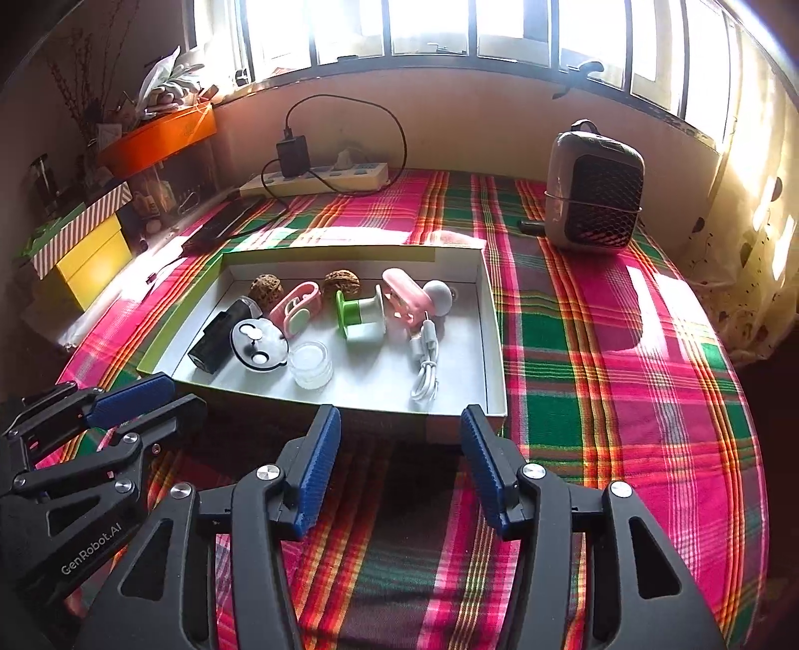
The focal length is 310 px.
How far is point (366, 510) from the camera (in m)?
0.140
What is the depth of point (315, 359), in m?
0.191
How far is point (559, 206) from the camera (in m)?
0.261
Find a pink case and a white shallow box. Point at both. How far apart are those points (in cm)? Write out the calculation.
Pink case: at (406, 296), depth ~ 21.2 cm
White shallow box: at (373, 373), depth ~ 19.8 cm
Offset in the image plane ~ 5.6 cm
Depth offset = 21.2 - 19.8 = 1.4 cm
Total distance = sqrt(offset in the image plane**2 + depth offset**2) = sqrt(5.6**2 + 1.4**2) = 5.8 cm
